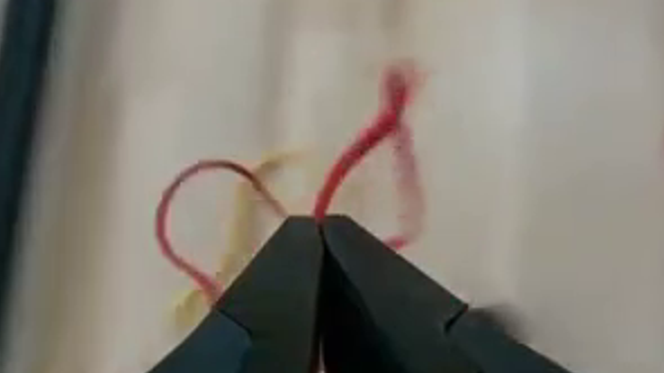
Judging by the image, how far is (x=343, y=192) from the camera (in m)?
0.271

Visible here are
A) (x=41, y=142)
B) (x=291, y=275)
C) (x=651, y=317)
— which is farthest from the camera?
(x=41, y=142)

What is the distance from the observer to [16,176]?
0.273 m

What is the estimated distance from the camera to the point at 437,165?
27.0 cm

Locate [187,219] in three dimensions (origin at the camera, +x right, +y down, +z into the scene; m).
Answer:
(-0.055, 0.012, 0.272)

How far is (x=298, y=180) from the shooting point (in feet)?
0.892

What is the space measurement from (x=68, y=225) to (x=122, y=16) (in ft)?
0.286

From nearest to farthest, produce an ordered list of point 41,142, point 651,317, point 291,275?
point 291,275 < point 651,317 < point 41,142

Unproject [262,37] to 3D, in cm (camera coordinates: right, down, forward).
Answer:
(-2.8, -5.9, 28.2)

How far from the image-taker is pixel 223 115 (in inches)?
10.94

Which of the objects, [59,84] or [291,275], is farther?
[59,84]

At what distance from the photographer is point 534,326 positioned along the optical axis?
0.852 feet

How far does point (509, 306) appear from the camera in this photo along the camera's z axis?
0.857ft

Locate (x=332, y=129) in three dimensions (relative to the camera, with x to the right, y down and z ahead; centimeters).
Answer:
(-0.1, -2.2, 27.5)

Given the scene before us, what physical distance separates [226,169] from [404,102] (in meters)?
0.071

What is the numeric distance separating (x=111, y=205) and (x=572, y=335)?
17.1 centimetres

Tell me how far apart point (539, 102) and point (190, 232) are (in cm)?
13.7

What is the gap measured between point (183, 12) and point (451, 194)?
0.127 m

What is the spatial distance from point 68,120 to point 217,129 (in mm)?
61

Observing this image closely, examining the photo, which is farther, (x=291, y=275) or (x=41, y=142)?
(x=41, y=142)

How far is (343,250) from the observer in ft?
0.307

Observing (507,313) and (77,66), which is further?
(77,66)

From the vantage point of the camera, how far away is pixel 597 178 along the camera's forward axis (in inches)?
10.51
